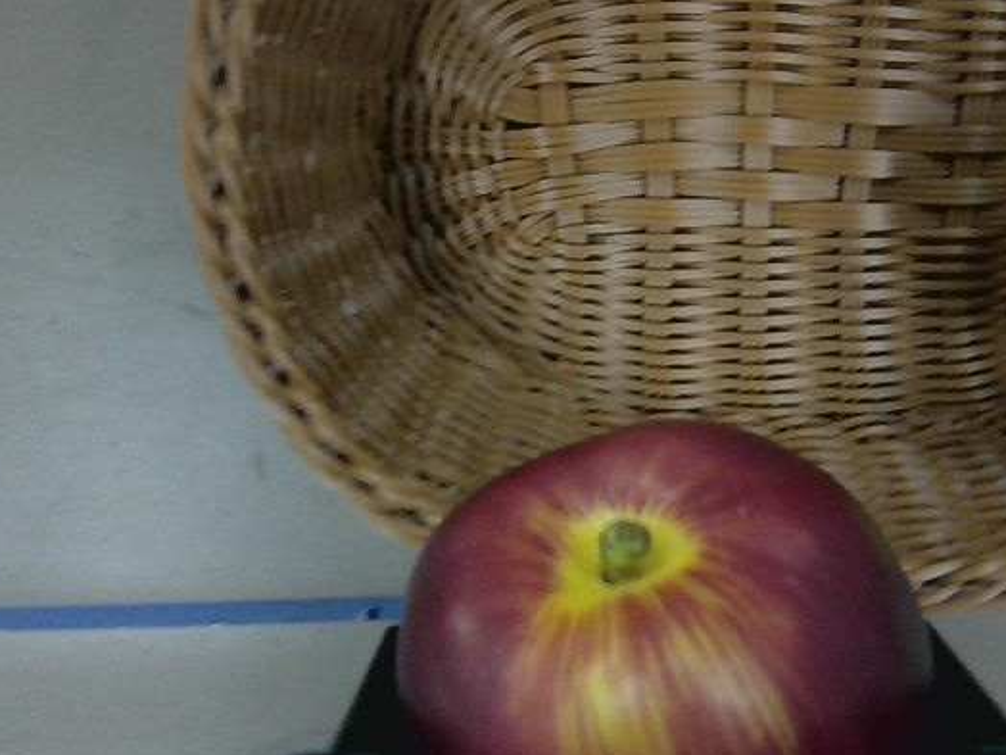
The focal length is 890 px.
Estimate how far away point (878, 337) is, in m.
0.295
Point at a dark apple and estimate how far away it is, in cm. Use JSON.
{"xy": [663, 611], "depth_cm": 11.5}
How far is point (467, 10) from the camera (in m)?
0.268
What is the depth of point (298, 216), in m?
0.243
